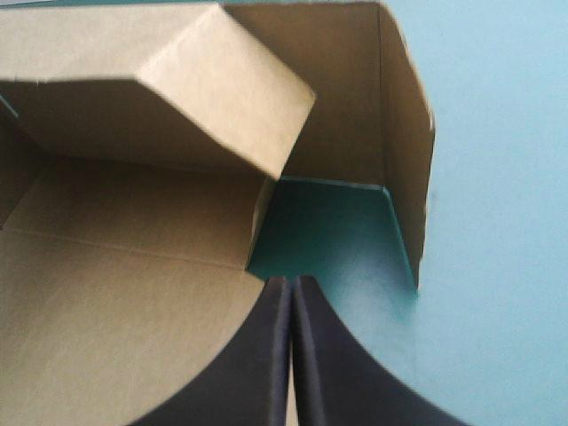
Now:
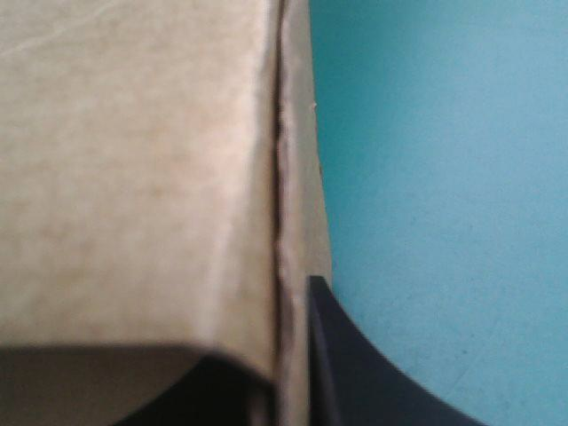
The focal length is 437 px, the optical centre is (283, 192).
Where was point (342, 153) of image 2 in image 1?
hidden
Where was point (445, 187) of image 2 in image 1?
hidden
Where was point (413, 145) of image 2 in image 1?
hidden
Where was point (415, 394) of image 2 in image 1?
on the gripper
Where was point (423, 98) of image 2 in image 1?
hidden
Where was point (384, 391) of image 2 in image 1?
on the gripper
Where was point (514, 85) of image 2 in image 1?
hidden
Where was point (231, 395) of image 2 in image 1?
on the gripper
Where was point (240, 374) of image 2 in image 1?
on the gripper
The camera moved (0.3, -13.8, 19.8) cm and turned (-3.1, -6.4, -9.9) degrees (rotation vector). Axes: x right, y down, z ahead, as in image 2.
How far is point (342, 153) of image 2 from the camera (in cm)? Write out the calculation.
Match in image 1: hidden, so can't triangulate
Depth: about 30.7 cm
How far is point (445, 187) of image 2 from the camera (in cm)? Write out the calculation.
Match in image 1: hidden, so can't triangulate
Depth: about 28.0 cm
